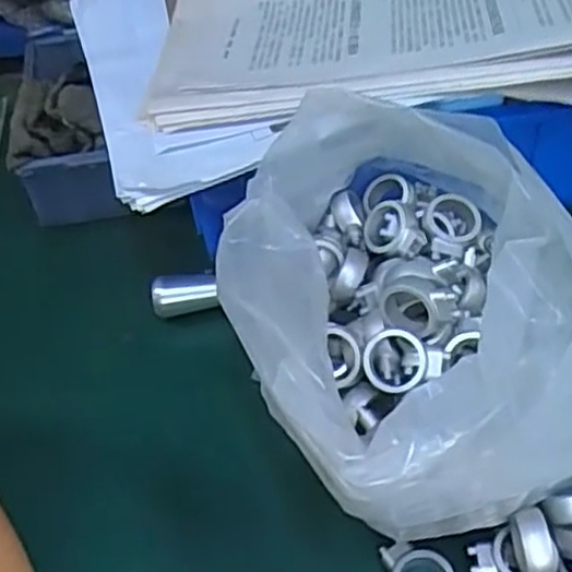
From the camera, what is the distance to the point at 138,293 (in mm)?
457

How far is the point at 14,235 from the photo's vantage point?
0.475 meters

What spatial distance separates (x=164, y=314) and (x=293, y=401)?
166 mm

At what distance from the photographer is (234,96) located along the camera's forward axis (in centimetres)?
38.8

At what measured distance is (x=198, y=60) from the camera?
1.378ft

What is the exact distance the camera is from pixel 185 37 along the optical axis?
443 millimetres

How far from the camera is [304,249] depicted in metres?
0.297

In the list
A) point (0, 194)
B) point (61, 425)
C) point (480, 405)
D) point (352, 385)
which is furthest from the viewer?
point (0, 194)

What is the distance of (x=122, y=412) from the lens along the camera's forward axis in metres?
0.399

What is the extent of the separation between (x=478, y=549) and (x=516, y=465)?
73 millimetres

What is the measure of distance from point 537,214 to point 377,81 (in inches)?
4.82

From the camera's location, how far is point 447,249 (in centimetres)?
33.4

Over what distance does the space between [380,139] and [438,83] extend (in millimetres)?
41

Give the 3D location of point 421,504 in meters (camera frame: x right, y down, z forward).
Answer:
(0.046, 0.073, 0.262)

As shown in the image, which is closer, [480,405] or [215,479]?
[480,405]

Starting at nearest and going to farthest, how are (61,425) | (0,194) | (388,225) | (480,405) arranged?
(480,405) < (388,225) < (61,425) < (0,194)

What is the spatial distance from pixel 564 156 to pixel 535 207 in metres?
0.156

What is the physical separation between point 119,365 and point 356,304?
0.144 meters

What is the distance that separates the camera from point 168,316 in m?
0.420

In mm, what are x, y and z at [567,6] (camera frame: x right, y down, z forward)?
(139, -139, 363)

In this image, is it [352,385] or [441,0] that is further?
[441,0]

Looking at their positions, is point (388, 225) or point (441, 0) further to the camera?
point (441, 0)

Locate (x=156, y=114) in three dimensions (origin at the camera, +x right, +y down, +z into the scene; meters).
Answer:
(-0.066, -0.088, 0.390)
